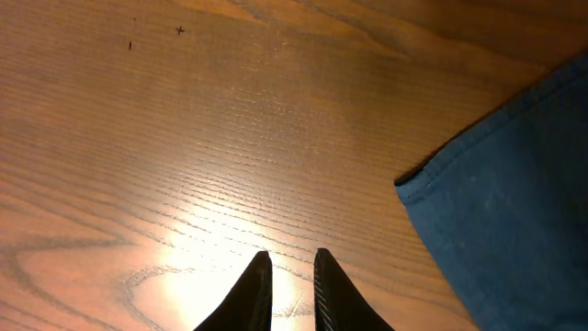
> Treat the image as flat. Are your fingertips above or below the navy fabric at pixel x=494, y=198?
Below.
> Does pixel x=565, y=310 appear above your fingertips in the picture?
No.
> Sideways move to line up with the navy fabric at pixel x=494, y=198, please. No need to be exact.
Right 6 inches.
